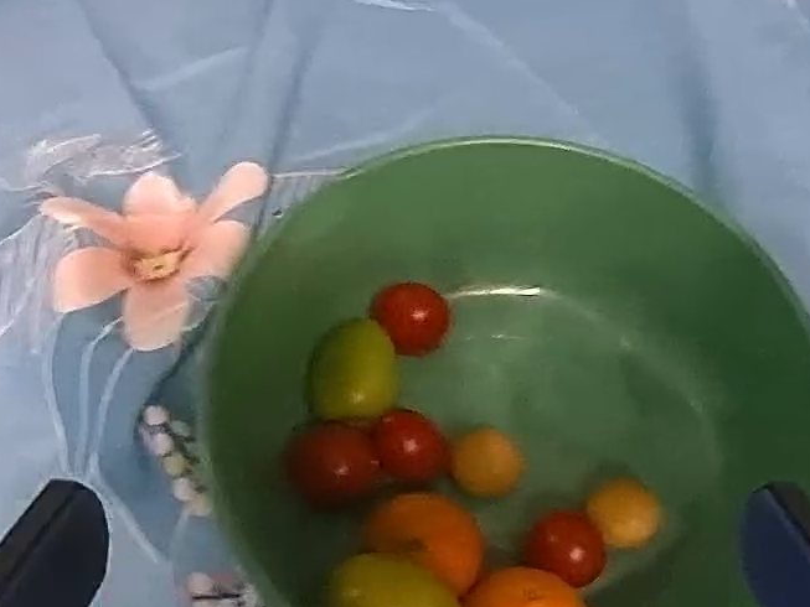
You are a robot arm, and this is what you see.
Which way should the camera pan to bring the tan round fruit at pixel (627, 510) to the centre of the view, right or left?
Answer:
right
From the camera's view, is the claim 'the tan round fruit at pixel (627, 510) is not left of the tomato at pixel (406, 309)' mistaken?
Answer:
no
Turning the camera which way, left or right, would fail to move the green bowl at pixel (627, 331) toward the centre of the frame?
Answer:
left
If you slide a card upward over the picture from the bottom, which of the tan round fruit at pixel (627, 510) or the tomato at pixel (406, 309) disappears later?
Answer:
the tomato
